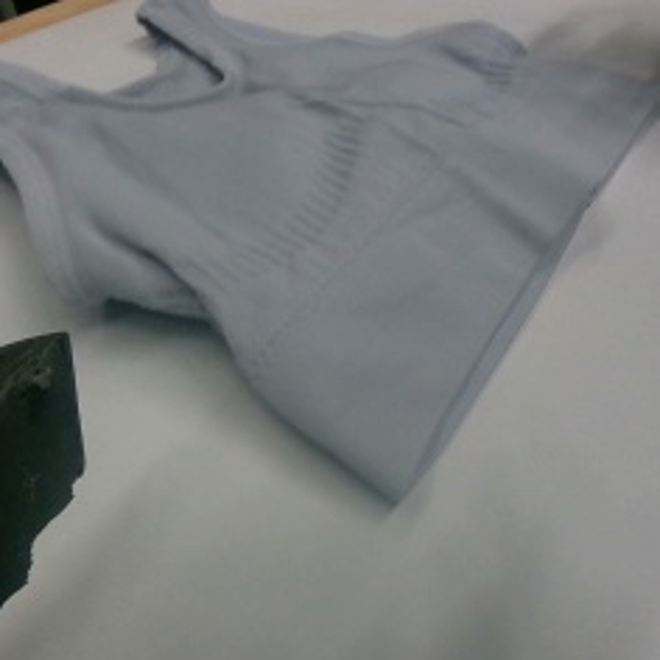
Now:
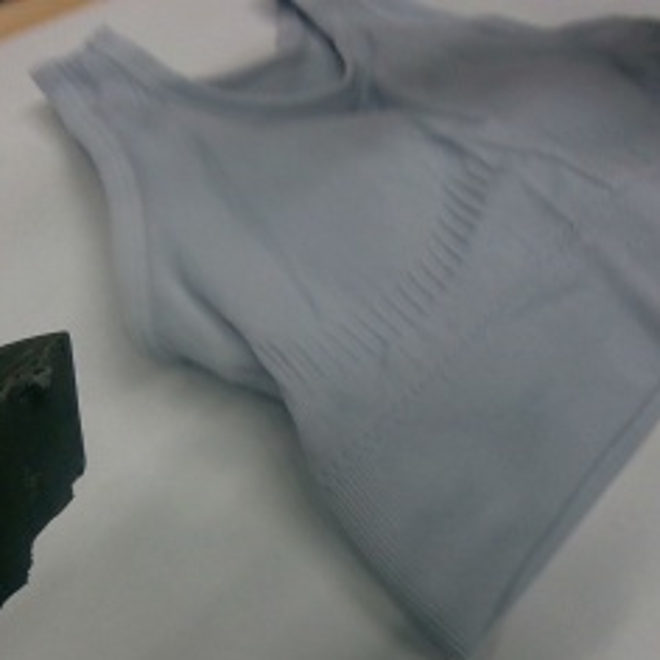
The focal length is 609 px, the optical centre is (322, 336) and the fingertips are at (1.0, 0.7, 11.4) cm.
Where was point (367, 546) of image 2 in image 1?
[301, 416]
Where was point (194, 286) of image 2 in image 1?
[110, 229]
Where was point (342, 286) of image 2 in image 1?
[246, 220]
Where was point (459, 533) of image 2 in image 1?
[381, 399]
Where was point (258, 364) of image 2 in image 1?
[178, 282]
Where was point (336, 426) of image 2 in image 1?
[258, 320]
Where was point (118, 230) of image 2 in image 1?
[29, 201]
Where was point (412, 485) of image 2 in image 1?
[333, 361]
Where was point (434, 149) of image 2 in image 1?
[311, 112]
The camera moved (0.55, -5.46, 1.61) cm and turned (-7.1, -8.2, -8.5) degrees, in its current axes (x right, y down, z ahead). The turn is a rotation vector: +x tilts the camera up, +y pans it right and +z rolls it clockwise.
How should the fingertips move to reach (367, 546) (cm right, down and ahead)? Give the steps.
In image 1: (301, 416)
Lens distortion: small
Without the rotation = (301, 416) rotated by (7.1, 8.2, 8.5) degrees = (382, 343)
Shift in y = 343 - 546 = -203 px
Pixels from centre = 343 - 336 = 7 px
Depth = (focal length * move down - pixels from centre * move ahead) / shift = (609 * (-5.46) - 7 * 1.61) / (-203) = (-3325.14 - 11.27) / (-203) = -3336.41 / (-203) = 16.4 cm
Right of the camera = (x - centre x) * depth / focal length = (367 - 322) * 16.4 / 609 = 1.2 cm
Down from the camera = (y - centre y) * depth / focal length = (546 - 336) * 16.4 / 609 = 5.7 cm
From the fingertips = (right, down, depth) - fingertips = (1.2, 5.7, 16.4) - (1.0, 0.7, 11.4) = (0.2, 5.0, 5.0) cm
Would the fingertips close on that exact spot? no
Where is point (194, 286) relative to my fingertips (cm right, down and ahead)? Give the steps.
In image 1: (110, 229)
Lens distortion: small
Without the rotation = (110, 229) rotated by (7.1, 8.2, 8.5) degrees = (222, 131)
Shift in y = 131 - 286 = -155 px
Pixels from centre = 131 - 336 = -205 px
Depth = (focal length * move down - pixels from centre * move ahead) / shift = (609 * (-5.46) - (-205) * 1.61) / (-155) = (-3325.14 - (-330.05)) / (-155) = -2995.09 / (-155) = 19.3 cm
Right of the camera = (x - centre x) * depth / focal length = (194 - 322) * 19.3 / 609 = -4.1 cm
Down from the camera = (y - centre y) * depth / focal length = (286 - 336) * 19.3 / 609 = -1.6 cm
From the fingertips = (right, down, depth) - fingertips = (-4.1, -1.6, 19.3) - (1.0, 0.7, 11.4) = (-5.1, -2.3, 7.9) cm
Would the fingertips close on that exact spot? no
